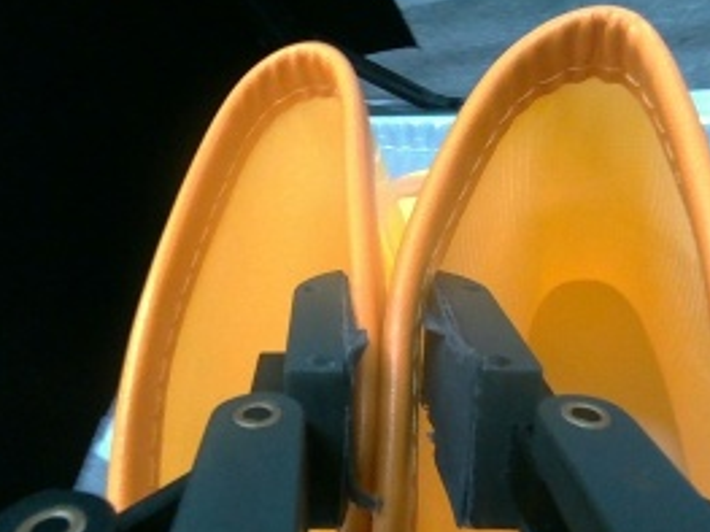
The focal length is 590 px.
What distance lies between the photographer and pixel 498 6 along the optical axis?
158.6cm

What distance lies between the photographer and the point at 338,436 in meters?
0.08

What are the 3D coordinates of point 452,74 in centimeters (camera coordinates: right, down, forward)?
(25.4, -50.2, 156.6)

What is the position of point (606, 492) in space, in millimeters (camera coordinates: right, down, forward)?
(25, 23, 58)

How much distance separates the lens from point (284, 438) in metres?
0.07

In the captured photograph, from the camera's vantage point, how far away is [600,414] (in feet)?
0.24

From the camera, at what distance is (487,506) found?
7.9cm

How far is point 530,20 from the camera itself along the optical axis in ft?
4.95

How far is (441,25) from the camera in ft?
5.46

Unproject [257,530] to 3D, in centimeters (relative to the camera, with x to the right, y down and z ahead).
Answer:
(-0.9, 2.5, 5.3)

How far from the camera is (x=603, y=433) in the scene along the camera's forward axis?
68 mm

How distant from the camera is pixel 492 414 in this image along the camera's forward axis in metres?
0.08
